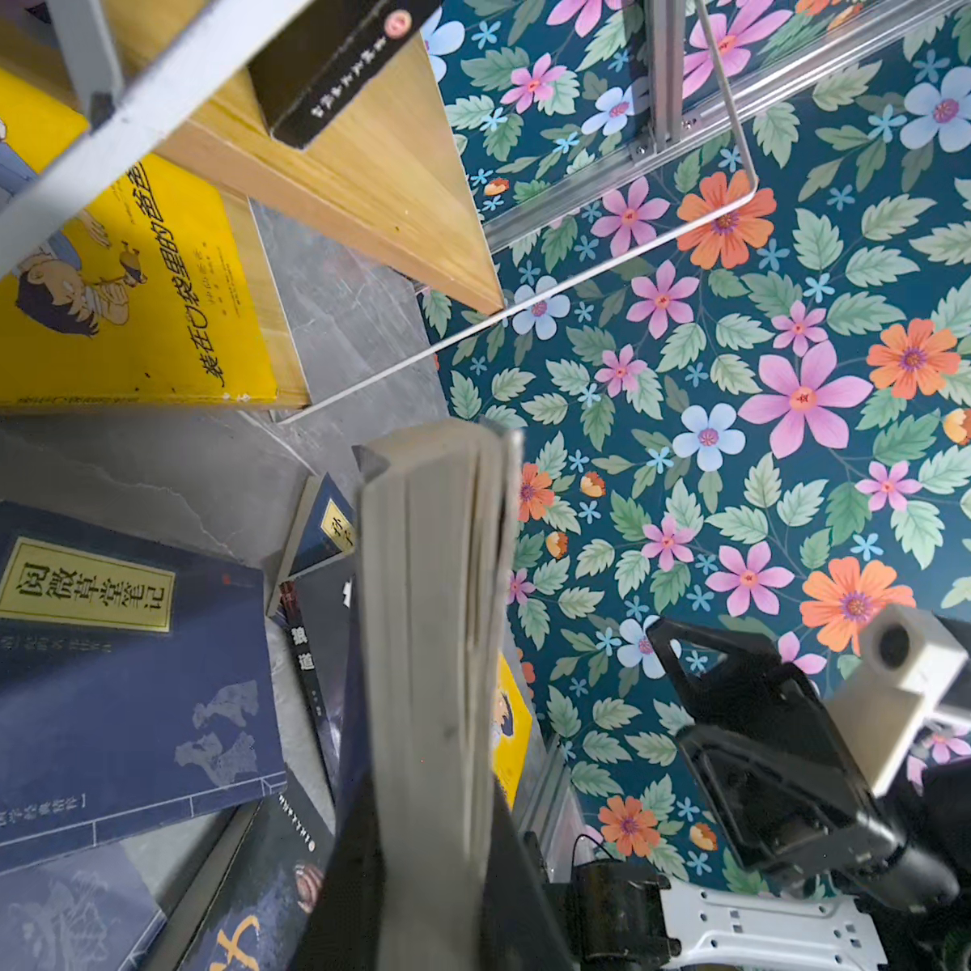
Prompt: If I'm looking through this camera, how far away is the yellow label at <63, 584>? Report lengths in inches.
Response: 9.4 in

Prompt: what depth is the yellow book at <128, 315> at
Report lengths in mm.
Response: 285 mm

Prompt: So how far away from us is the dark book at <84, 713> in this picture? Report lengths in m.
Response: 0.243 m

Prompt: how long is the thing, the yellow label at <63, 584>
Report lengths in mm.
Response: 84 mm

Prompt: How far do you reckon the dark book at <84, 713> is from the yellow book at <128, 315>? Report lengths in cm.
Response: 18.4 cm

